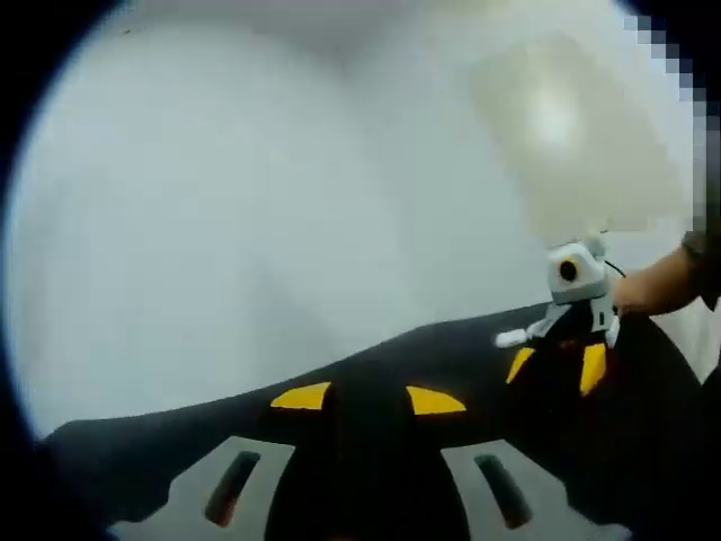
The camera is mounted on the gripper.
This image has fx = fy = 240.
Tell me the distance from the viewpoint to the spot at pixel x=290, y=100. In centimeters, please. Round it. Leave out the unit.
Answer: 67
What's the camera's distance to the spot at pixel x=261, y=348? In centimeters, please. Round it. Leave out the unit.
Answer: 49
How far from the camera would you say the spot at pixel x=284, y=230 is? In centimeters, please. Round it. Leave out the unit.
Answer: 59
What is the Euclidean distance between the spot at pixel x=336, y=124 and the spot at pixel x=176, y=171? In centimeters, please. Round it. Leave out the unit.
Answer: 64
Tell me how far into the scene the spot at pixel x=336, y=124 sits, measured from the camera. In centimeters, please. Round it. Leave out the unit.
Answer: 81
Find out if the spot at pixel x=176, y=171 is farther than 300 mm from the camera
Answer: yes
